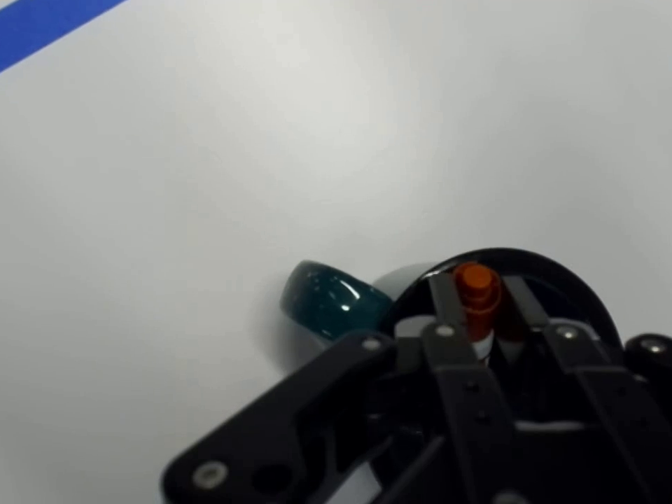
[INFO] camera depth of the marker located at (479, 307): 15.1 cm
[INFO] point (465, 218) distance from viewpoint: 26.4 cm
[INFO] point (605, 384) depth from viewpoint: 9.4 cm
